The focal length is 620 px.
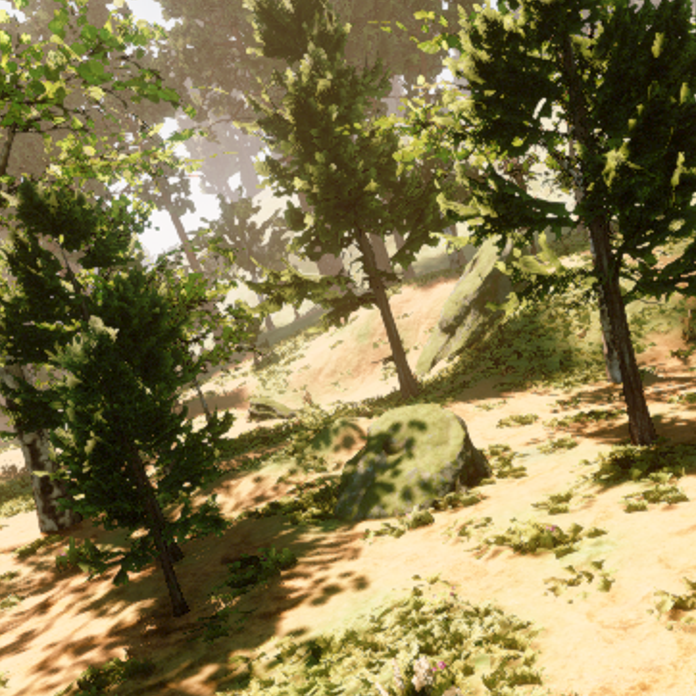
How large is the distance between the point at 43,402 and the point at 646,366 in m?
13.7

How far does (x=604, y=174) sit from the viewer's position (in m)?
7.79

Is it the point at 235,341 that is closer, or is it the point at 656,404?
the point at 656,404

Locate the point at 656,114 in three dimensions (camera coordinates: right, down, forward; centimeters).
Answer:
(378, -281, 748)

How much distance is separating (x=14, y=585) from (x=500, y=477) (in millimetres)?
8882

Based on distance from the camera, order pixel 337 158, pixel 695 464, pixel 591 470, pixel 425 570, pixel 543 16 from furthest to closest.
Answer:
pixel 337 158 > pixel 591 470 > pixel 543 16 > pixel 695 464 > pixel 425 570

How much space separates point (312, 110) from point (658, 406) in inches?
528

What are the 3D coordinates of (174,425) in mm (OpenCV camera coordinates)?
(-2089, 1027, 8039)

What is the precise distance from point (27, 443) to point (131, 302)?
20.3 ft

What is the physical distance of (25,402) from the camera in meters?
10.2

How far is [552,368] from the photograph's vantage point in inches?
685

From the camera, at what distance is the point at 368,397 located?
26813 millimetres

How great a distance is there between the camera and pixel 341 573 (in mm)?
7651

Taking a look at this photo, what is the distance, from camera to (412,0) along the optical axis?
36173 millimetres

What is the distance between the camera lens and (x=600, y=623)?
184 inches

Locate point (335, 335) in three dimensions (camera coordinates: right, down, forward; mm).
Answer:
(-413, -429, 31853)

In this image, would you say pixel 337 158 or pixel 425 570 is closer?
pixel 425 570

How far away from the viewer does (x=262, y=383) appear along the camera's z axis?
31585 mm

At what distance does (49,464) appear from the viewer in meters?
14.4

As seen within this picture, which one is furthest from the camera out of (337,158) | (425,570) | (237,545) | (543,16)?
(337,158)

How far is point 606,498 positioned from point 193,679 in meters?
5.34

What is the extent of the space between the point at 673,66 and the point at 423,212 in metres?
13.5

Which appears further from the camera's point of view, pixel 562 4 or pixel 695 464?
pixel 562 4
